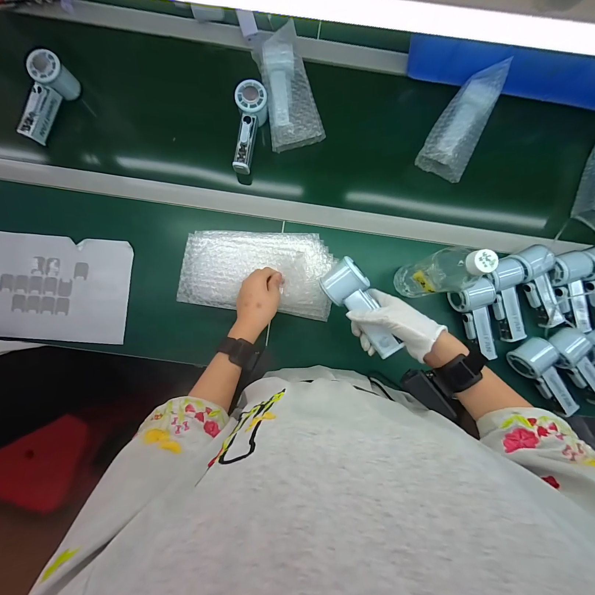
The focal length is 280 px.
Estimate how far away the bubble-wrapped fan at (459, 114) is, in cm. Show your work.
Opposite edges: (511, 57), (449, 182)
Physical span ≈ 26.9 cm
Span in the image = √((511 − 449)² + (182 − 57)²) = 140 px
Depth = focal length × physical span ÷ span in the image = 280 × 26.9 ÷ 140 = 53.8 cm
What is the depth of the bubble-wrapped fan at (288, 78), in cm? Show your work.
Opposite edges: (268, 36), (300, 146)
Physical span ≈ 21.9 cm
Span in the image = √((300 − 268)² + (146 − 36)²) = 115 px
Depth = focal length × physical span ÷ span in the image = 280 × 21.9 ÷ 115 = 53.3 cm
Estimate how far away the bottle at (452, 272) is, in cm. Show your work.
Opposite edges: (393, 277), (498, 263)
Physical span ≈ 16.6 cm
Span in the image = √((498 − 393)² + (277 − 263)²) = 106 px
Depth = focal length × physical span ÷ span in the image = 280 × 16.6 ÷ 106 = 43.8 cm
